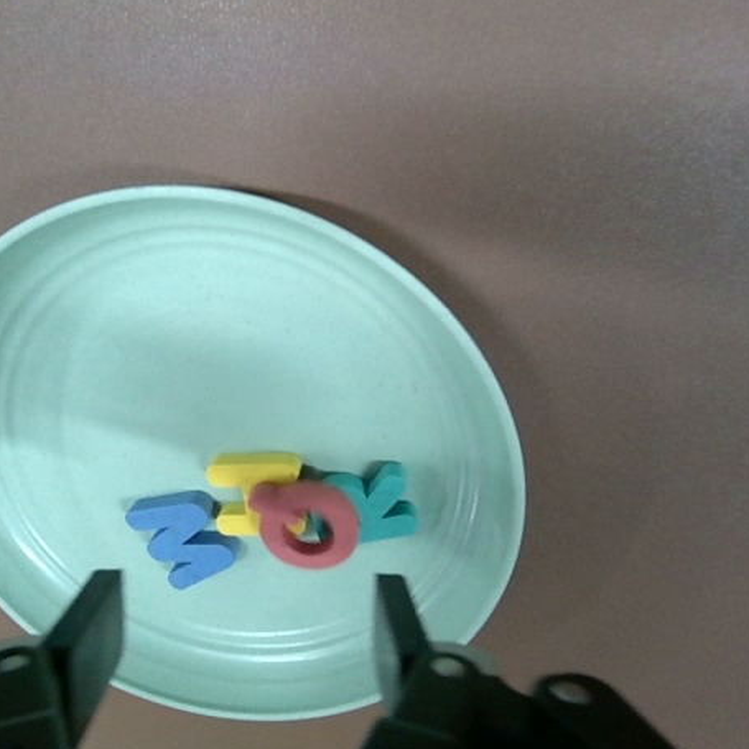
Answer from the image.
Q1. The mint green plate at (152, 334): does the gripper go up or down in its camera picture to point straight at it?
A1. Up

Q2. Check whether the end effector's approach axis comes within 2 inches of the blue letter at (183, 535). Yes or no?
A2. Yes

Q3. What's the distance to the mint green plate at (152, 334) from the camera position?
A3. 8.3 inches

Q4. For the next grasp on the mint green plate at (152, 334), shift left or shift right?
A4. Left

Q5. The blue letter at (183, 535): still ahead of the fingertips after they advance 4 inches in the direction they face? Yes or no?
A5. No

